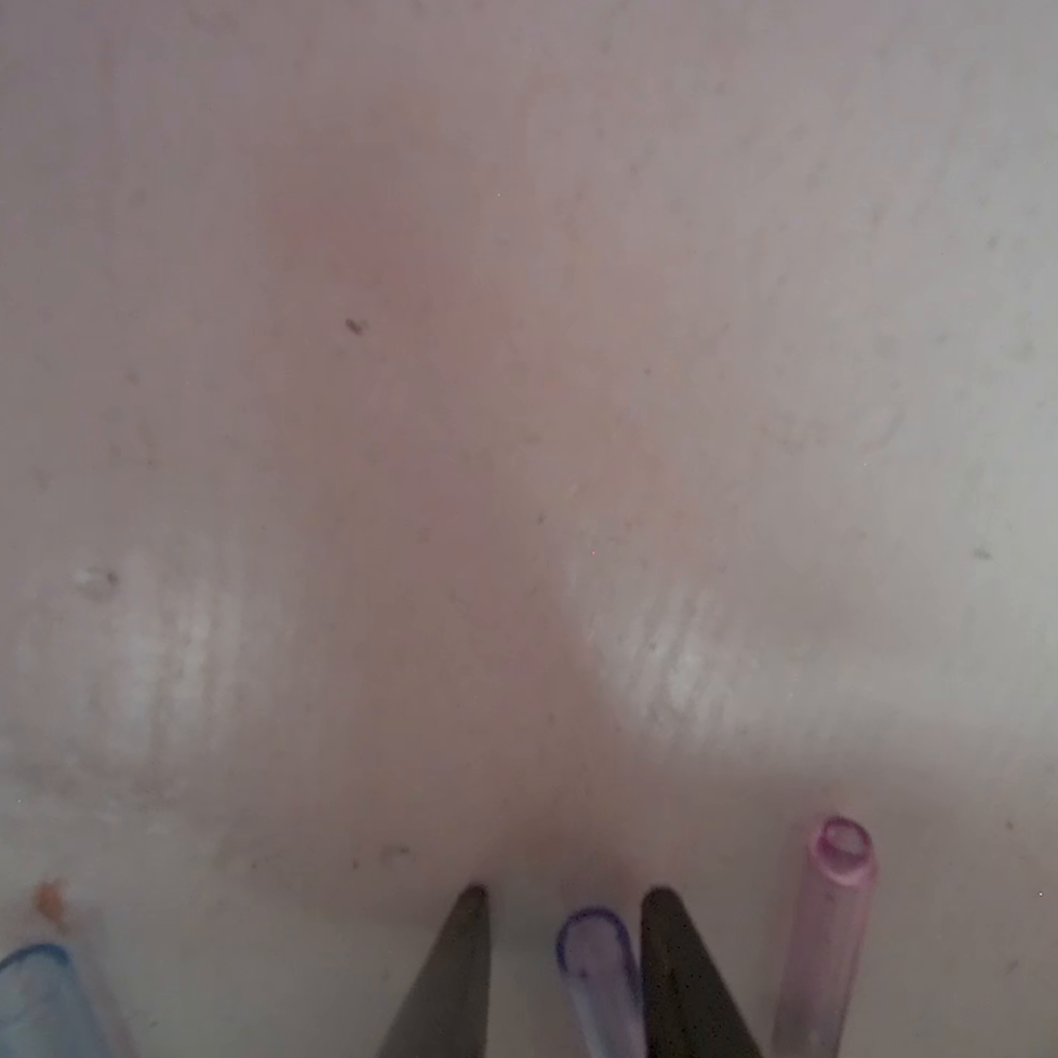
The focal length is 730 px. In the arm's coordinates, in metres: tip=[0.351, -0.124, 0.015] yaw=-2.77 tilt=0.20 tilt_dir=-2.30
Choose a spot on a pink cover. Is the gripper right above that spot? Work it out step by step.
Pink cover: at (827, 965)
Where the gripper would land: (562, 917)
Gap right in the picture ≈ 0.040 m
Gap up in the picture ≈ -0.018 m
Picture right, in the arm's axes = (cos(yaw), sin(yaw)) = (cos(-2.77), sin(-2.77)) = (-0.932, -0.363)
Picture up, in the arm's axes = (-sin(yaw), cos(yaw)) = (0.363, -0.932)
Move = gap right × picture right + gap up × picture up = 0.040 × (-0.932, -0.363) + (-0.018) × (0.363, -0.932) = (-0.044, 0.002) m
Target = tip + move = (0.351, -0.124) + (-0.044, 0.002) = (0.307, -0.122) m
Length of the move = √((-0.044)² + 0.002²) = 0.044 m
Lined up (within 0.02 m)? 0.044 ≥ 0.02, so no
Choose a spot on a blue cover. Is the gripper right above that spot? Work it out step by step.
Blue cover: at (51, 1055)
Where the gripper would land: (562, 917)
Gap right in the picture ≈ -0.064 m
Gap up in the picture ≈ -0.006 m
Picture right, in the arm's axes = (cos(yaw), sin(yaw)) = (cos(-2.77), sin(-2.77)) = (-0.932, -0.363)
Picture up, in the arm's axes = (-sin(yaw), cos(yaw)) = (0.363, -0.932)
Move = gap right × picture right + gap up × picture up = -0.064 × (-0.932, -0.363) + (-0.006) × (0.363, -0.932) = (0.057, 0.029) m
Target = tip + move = (0.351, -0.124) + (0.057, 0.029) = (0.408, -0.095) m
Length of the move = √(0.057² + 0.029²) = 0.064 m
Lined up (within 0.02 m)? 0.064 ≥ 0.02, so no
